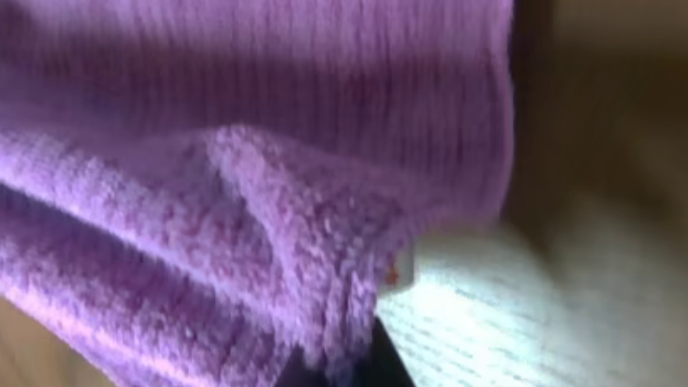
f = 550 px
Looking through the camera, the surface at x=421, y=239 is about 14 cm away.
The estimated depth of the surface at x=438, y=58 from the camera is 12 cm.
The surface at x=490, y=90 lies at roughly 12 cm from the camera.
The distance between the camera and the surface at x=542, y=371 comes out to 13 cm.
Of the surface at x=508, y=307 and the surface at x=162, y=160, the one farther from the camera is the surface at x=162, y=160.
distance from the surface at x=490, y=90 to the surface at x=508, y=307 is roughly 5 cm
